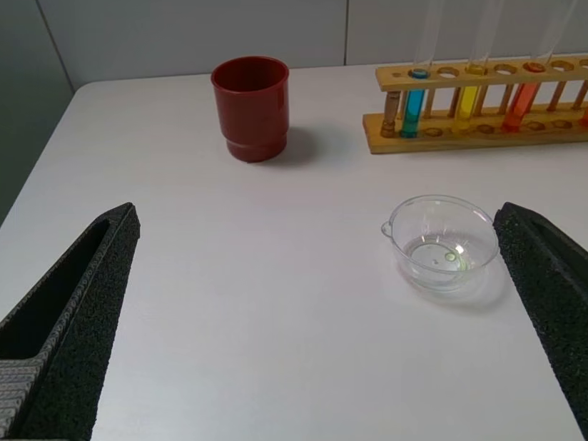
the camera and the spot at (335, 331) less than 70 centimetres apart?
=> yes
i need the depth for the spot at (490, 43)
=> 65.5 centimetres
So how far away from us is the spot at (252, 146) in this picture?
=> 50.5 centimetres
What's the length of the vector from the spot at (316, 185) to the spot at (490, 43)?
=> 37.0 centimetres
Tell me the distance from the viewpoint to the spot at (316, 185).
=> 48.4 centimetres
